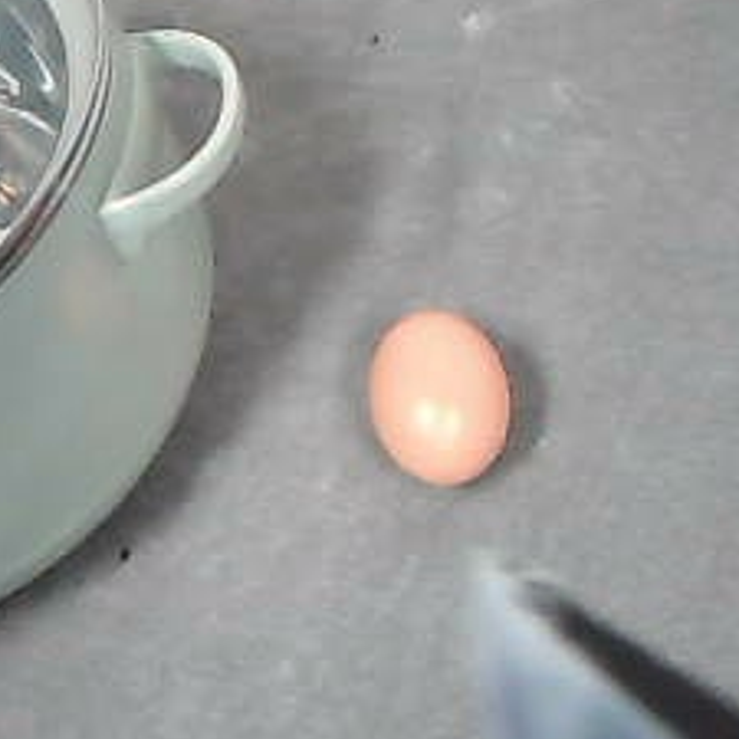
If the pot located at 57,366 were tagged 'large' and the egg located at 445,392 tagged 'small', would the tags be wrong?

no

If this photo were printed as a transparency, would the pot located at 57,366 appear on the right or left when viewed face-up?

left

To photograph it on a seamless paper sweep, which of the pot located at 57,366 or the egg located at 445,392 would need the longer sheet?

the pot

